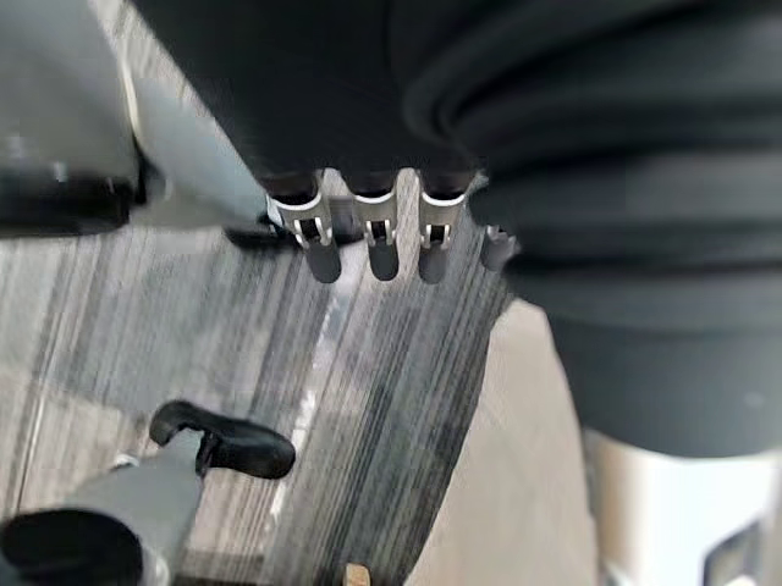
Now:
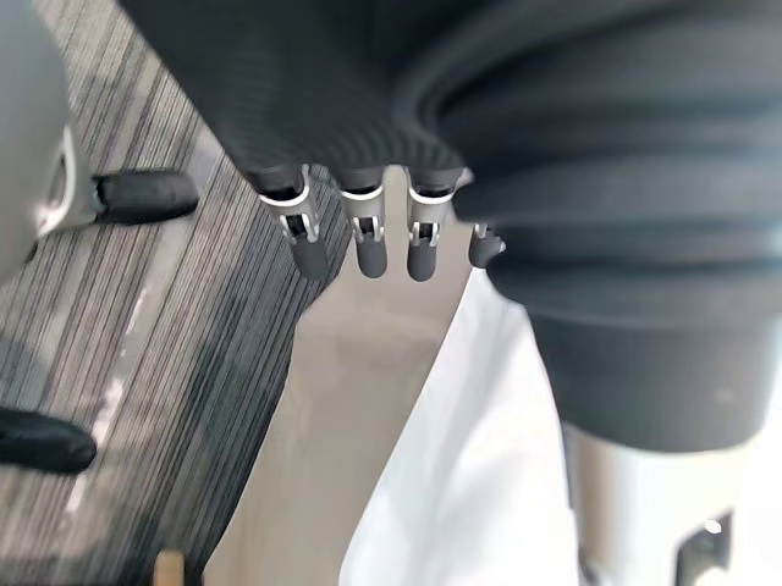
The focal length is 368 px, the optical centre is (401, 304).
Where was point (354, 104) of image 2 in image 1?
on the gripper
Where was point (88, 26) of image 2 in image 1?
hidden
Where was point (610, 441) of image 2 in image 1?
on the gripper
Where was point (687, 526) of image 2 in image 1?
on the gripper
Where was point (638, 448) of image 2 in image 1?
on the gripper
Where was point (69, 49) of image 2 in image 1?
hidden
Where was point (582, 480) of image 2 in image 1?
on the gripper
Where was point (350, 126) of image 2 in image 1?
on the gripper
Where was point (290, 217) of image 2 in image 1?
on the gripper
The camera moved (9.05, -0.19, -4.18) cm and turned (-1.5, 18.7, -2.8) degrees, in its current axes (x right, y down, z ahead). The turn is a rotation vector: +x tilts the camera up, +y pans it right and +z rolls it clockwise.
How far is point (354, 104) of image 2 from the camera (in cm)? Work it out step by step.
In image 1: it moves with the camera, so can't triangulate
Depth ≈ 6.5 cm
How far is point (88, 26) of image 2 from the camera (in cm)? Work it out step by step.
In image 1: hidden, so can't triangulate
Depth ≈ 48.5 cm
